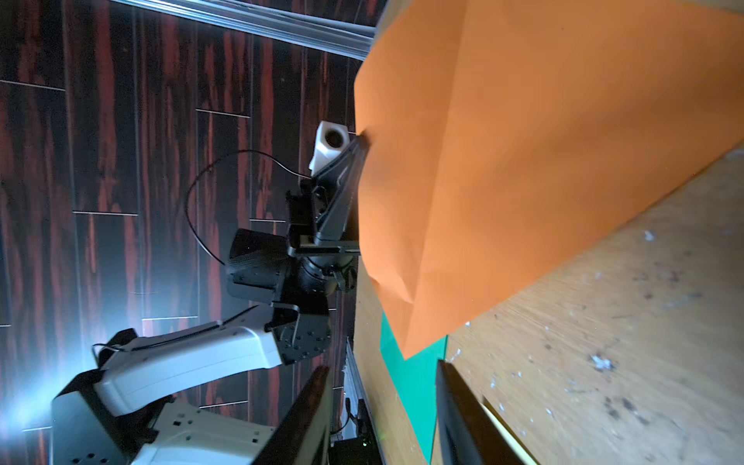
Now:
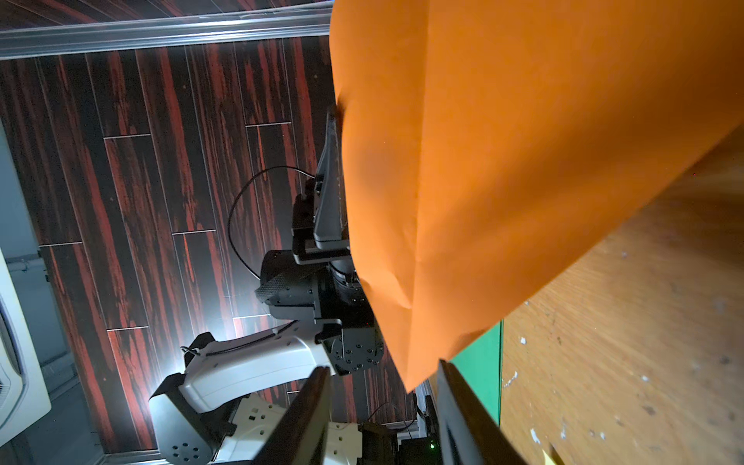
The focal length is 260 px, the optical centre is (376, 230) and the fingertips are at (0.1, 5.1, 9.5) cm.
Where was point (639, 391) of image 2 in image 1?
[543, 337]
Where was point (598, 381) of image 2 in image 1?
[519, 338]
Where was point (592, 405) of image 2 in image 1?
[514, 356]
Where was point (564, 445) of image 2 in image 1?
[493, 392]
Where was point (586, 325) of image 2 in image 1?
[514, 302]
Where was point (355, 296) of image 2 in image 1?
[316, 287]
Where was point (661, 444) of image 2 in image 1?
[553, 366]
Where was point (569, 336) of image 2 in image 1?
[503, 312]
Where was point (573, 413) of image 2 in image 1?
[501, 365]
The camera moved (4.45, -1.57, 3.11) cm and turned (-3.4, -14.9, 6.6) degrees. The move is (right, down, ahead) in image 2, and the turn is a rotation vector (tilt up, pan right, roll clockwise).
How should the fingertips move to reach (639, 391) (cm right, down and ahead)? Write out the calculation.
Match in image 1: (543, 337)
Lens distortion: small
Without the rotation = (543, 337) rotated by (3.4, 14.9, -6.6) degrees = (669, 315)
Disparity in y = 315 − 391 = -76 px
Pixels from centre = 315 − 230 = 85 px
Depth = (focal length × move down − pixels from centre × move ahead) / disparity = (260 × (-1.57) − 85 × 3.11) / (-76) = (-408.2 − 264.35) / (-76) = -672.55 / (-76) = 8.8 cm
Right of the camera ≈ 8.9 cm
Down from the camera ≈ 5.1 cm
From the fingertips = (right, down, depth) − fingertips = (8.9, 5.1, 8.8) − (0.1, 5.1, 9.5) = (8.8, 0.0, -0.7) cm
Between the fingers? no
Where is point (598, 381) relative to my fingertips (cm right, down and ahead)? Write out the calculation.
Match in image 1: (519, 338)
Lens distortion: small
Without the rotation = (519, 338) rotated by (3.4, 14.9, -6.6) degrees = (633, 317)
Disparity in y = 317 − 381 = -64 px
Pixels from centre = 317 − 230 = 87 px
Depth = (focal length × move down − pixels from centre × move ahead) / disparity = (260 × (-1.57) − 87 × 3.11) / (-64) = (-408.2 − 270.57) / (-64) = -678.77 / (-64) = 10.6 cm
Right of the camera ≈ 9.0 cm
Down from the camera ≈ 5.8 cm
From the fingertips = (right, down, depth) − fingertips = (9.0, 5.8, 10.6) − (0.1, 5.1, 9.5) = (8.9, 0.7, 1.1) cm
Between the fingers? no
